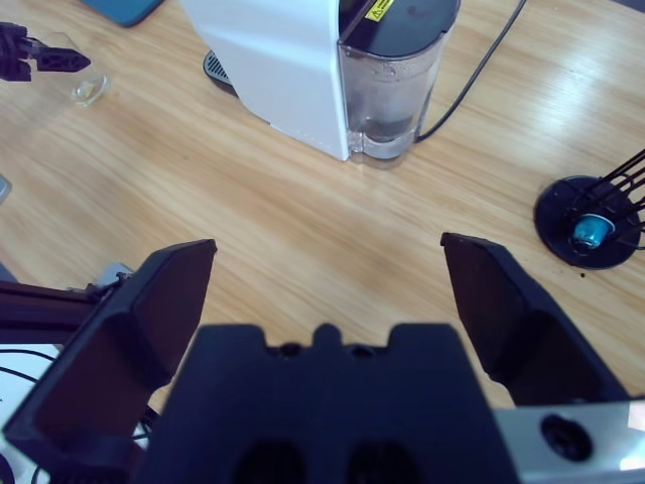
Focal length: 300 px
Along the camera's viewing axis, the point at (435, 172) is 37.6 cm out.
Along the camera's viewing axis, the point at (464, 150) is 37.8 cm out.
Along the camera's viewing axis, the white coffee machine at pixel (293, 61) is 27.3 cm out.
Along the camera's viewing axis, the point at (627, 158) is 34.9 cm out.
